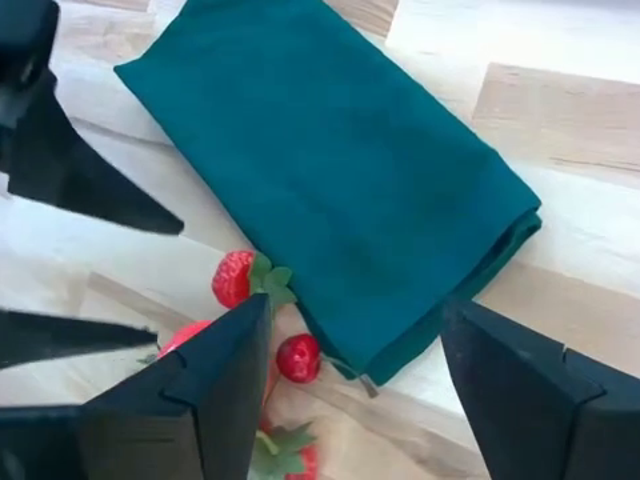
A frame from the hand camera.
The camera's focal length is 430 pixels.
<question>From where this photo was taken, how far away is the surface at (44, 374), in centimetres?</question>
<answer>around 29.9cm</answer>
<question>Estimate, in the real 3D scene, the distance from the teal cloth seen at (328, 174) to the surface at (78, 383). Answer in centimetres.</question>
<answer>around 21.8cm</answer>
<question>Say which is nearer to the lens: the surface at (34, 31) or the teal cloth seen at (328, 174).</question>
<answer>the surface at (34, 31)</answer>
<question>Estimate depth: the surface at (431, 416). Answer in centimetres.</question>
<answer>around 20.2cm</answer>
<question>The surface at (539, 348) nearer to the lens than the surface at (466, 120)? (yes/no)</question>
<answer>yes</answer>
